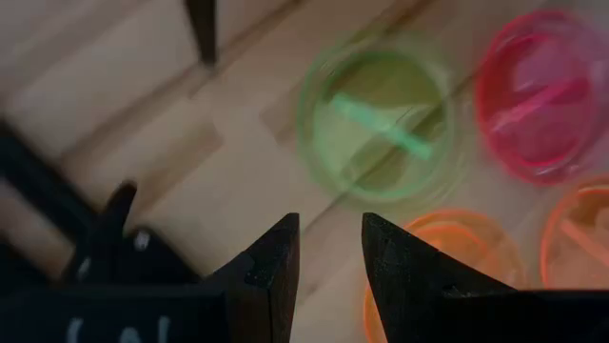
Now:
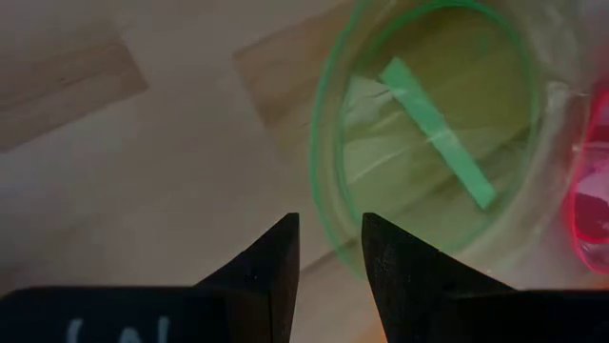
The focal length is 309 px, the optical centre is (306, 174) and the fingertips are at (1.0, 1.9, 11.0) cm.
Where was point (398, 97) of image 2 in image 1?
[343, 111]
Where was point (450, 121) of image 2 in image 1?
[381, 115]
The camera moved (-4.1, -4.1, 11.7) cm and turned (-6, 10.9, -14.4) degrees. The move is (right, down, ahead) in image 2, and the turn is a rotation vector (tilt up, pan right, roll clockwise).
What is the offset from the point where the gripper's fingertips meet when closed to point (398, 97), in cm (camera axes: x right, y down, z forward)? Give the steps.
Match in image 1: (343, 111)
Lens distortion: small
Without the rotation = (343, 111) rotated by (6, -10.9, 14.4) degrees = (304, 82)
Shift in x = 304 − 398 = -94 px
Pixels from centre = 304 − 306 = -2 px
Depth = (focal length × move right − pixels from centre × move ahead) / shift = (309 × (-4.1) − (-2) × 11.7) / (-94) = (-1266.9 − (-23.4)) / (-94) = -1243.5 / (-94) = 13.2 cm
Right of the camera = (x − centre x) × depth / focal length = (398 − 306) × 13.2 / 309 = 3.9 cm
Down from the camera = (y − centre y) × depth / focal length = (97 − 174) × 13.2 / 309 = -3.3 cm
Offset = (right, down, depth) − fingertips = (3.9, -3.3, 13.2) − (1.0, 1.9, 11.0) = (2.9, -5.2, 2.2) cm
Between the fingers? no
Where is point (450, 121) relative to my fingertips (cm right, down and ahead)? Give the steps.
Match in image 1: (381, 115)
Lens distortion: small
Without the rotation = (381, 115) rotated by (6, -10.9, 14.4) degrees = (338, 97)
Shift in x = 338 − 450 = -112 px
Pixels from centre = 338 − 306 = 32 px
Depth = (focal length × move right − pixels from centre × move ahead) / shift = (309 × (-4.1) − 32 × 11.7) / (-112) = (-1266.9 − 374.4) / (-112) = -1641.3 / (-112) = 14.7 cm
Right of the camera = (x − centre x) × depth / focal length = (450 − 306) × 14.7 / 309 = 6.9 cm
Down from the camera = (y − centre y) × depth / focal length = (121 − 174) × 14.7 / 309 = -2.5 cm
Offset = (right, down, depth) − fingertips = (6.9, -2.5, 14.7) − (1.0, 1.9, 11.0) = (5.9, -4.4, 3.7) cm
Between the fingers? no
